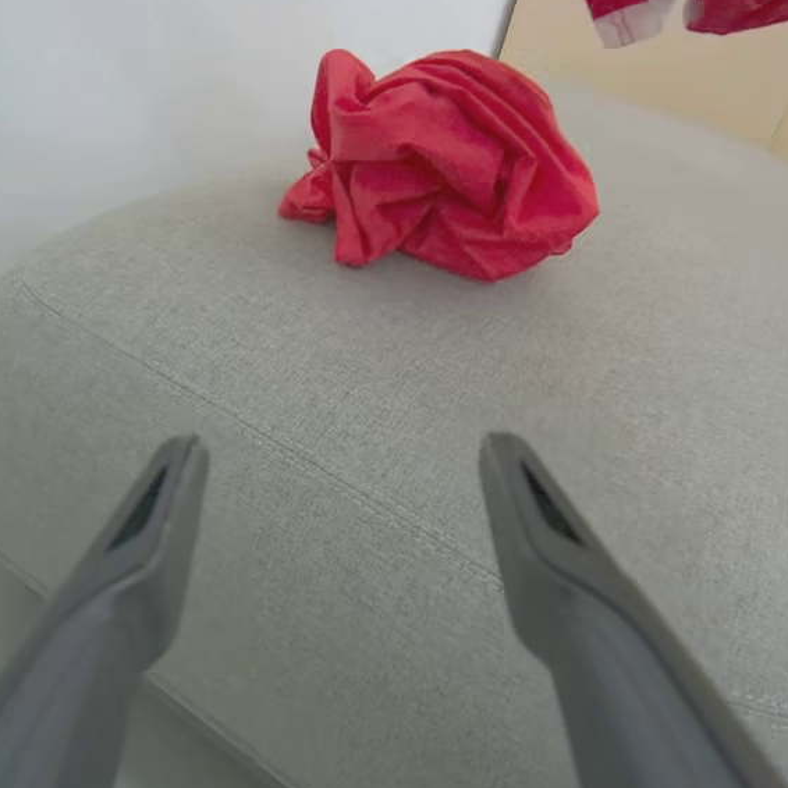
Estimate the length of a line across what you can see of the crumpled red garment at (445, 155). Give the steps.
True size ≈ 12.9 cm
Edges: (433, 265), (458, 51)
Size in pixels = √((458 − 433)² + (265 − 51)²) = 215 px
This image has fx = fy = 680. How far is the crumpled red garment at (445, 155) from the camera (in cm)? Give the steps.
Depth = focal length × true size ÷ size in pixels = 680 × 12.9 ÷ 215 = 40.8 cm
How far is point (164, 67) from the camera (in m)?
0.741
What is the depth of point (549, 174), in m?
0.399
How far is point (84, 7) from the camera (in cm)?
62.5
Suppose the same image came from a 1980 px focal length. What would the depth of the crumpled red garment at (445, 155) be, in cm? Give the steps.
Depth = focal length × true size ÷ size in pixels = 1980 × 12.9 ÷ 215 = 118.8 cm
